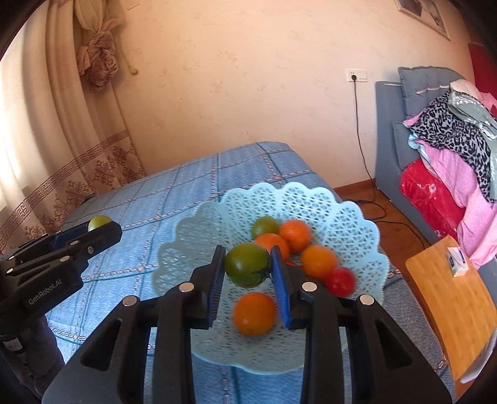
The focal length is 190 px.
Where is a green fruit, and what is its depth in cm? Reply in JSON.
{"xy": [247, 261], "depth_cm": 10.6}
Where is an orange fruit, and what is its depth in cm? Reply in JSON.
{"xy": [254, 312], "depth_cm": 13.4}
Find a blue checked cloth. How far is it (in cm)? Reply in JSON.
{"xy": [149, 206], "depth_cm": 40.3}
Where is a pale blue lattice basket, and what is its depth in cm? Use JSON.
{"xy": [340, 227], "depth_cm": 19.5}
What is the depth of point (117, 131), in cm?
93.0
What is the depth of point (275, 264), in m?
0.10
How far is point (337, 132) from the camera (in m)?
1.13
